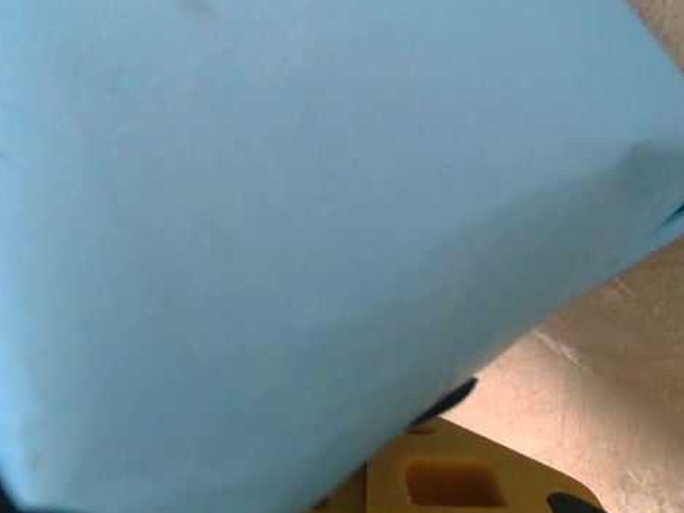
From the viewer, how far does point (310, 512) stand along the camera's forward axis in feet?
0.204

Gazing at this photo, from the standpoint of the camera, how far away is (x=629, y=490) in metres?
0.094

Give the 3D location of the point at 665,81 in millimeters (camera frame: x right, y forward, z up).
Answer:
(36, 61, 19)

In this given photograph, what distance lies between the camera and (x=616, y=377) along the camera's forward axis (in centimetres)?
8.8

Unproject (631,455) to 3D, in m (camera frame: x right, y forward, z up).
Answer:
(0.046, 0.091, -0.032)

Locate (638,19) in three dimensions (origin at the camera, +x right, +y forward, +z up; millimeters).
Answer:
(35, 63, 28)

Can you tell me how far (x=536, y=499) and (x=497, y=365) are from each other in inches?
1.96

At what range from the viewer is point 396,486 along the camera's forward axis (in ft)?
0.221

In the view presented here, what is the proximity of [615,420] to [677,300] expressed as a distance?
1.05 inches

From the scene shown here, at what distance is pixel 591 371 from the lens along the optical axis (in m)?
0.092

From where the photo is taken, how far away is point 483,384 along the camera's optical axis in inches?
4.66

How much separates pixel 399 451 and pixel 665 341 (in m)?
0.040

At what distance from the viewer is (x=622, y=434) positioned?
0.298ft

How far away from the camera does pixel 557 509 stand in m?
0.062

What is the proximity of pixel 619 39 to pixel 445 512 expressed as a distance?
0.055 m

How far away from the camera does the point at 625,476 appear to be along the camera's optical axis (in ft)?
0.308
